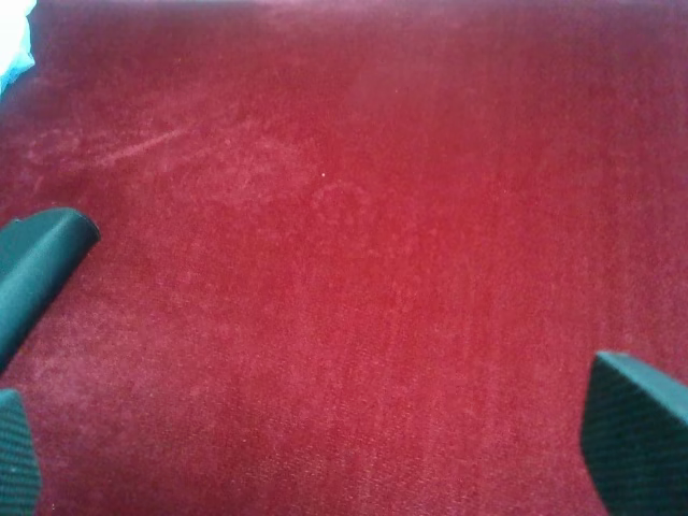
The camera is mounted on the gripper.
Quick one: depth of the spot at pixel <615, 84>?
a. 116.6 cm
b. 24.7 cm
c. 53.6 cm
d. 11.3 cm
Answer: c
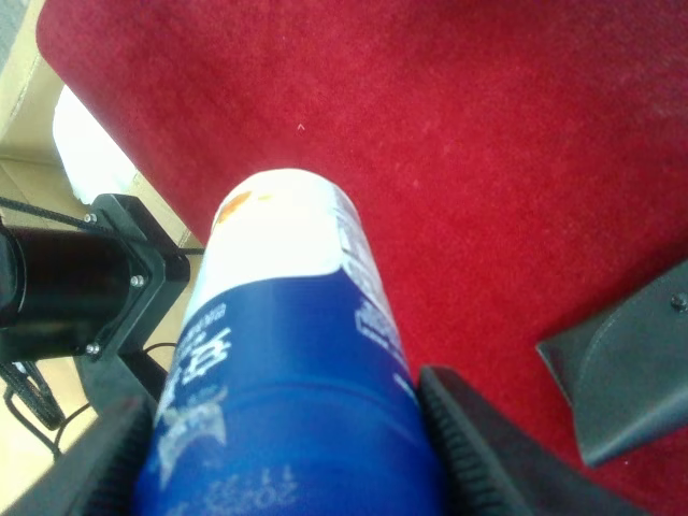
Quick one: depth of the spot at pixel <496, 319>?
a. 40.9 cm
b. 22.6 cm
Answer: a
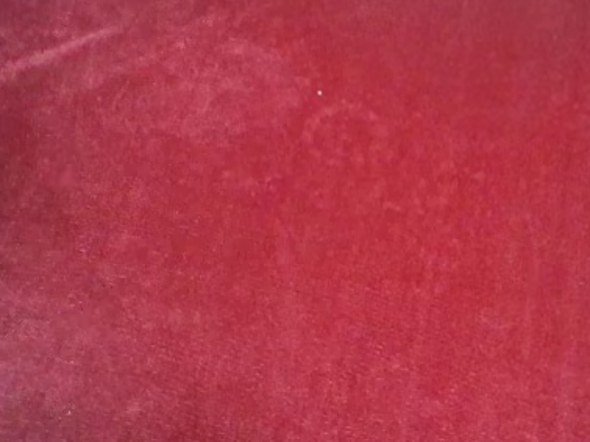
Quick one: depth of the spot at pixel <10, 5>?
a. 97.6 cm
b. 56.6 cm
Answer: b
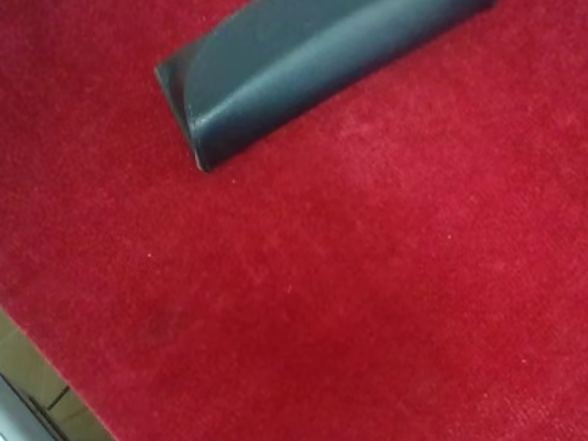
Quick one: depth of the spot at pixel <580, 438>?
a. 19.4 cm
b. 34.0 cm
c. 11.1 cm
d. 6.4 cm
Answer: b
